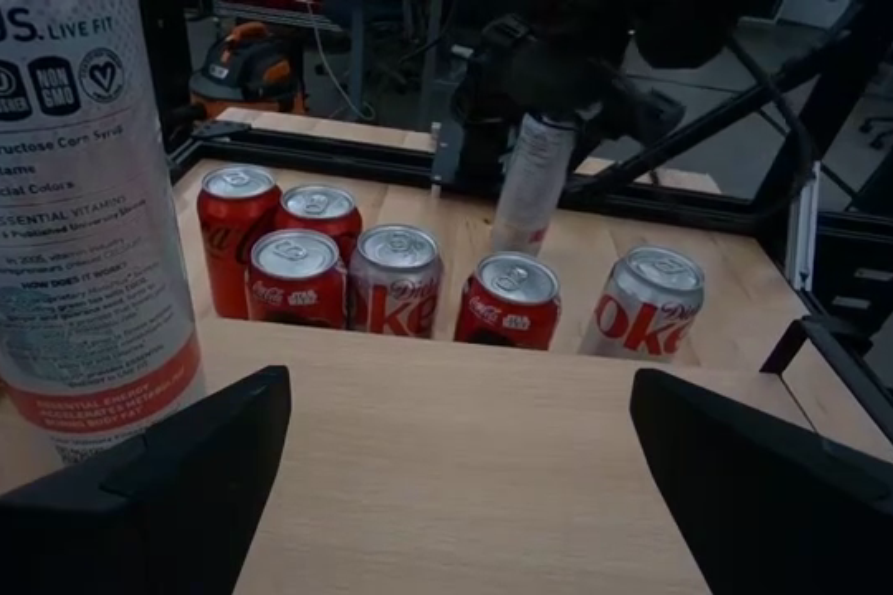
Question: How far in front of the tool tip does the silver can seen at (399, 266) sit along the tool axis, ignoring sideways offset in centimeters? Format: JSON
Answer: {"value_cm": 22.9}

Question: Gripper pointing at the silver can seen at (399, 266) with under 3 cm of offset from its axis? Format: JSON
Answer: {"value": false}

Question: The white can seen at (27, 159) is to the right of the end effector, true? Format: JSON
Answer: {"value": false}

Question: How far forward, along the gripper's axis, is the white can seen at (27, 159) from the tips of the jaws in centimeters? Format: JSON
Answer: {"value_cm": 1.8}

